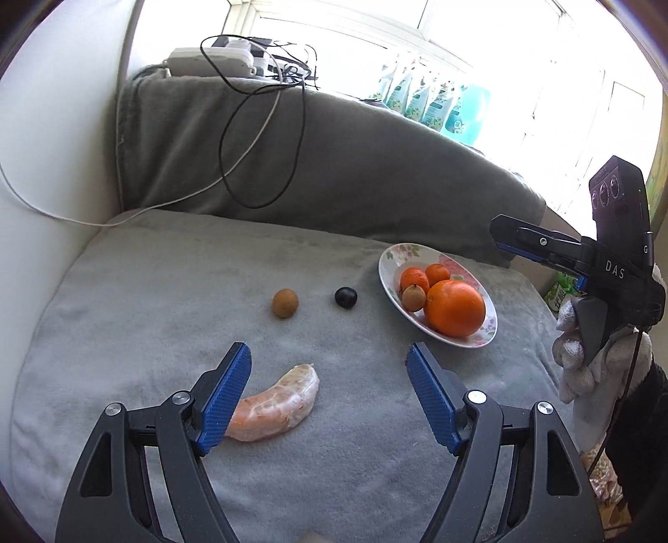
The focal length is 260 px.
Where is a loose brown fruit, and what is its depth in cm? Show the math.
Position in the image: (285, 303)
Edge pixels: (277, 317), (292, 290)
Apparent size = sqrt((292 - 277)^2 + (317 - 290)^2) = 31 px
Real size: about 3.0 cm
Distance = focal length * real size / apparent size = 260 * 3.0 / 31 = 25.2 cm
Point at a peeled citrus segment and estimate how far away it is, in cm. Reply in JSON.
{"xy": [280, 403], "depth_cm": 15.5}
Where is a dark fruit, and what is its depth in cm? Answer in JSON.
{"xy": [345, 298], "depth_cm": 26.7}
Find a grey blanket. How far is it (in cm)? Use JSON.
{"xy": [175, 292], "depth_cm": 22.2}
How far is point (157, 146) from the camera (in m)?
0.253
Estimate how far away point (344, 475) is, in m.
0.142
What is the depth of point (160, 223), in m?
0.285
